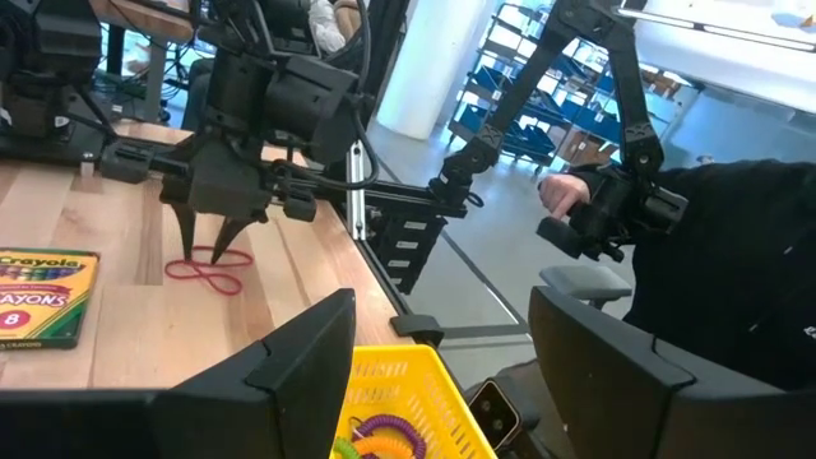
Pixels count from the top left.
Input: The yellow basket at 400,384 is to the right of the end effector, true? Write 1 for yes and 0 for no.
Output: 0
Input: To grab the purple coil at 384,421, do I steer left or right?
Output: Left.
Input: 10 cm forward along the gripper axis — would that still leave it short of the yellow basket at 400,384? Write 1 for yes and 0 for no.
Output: 1
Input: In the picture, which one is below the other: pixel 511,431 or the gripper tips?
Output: Pixel 511,431.
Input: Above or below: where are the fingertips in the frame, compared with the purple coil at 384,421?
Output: Above.
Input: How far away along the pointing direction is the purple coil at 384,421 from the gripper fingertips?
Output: 15.6 cm.
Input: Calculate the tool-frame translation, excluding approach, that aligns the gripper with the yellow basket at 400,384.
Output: Left: 1.9 cm and down: 18.2 cm.
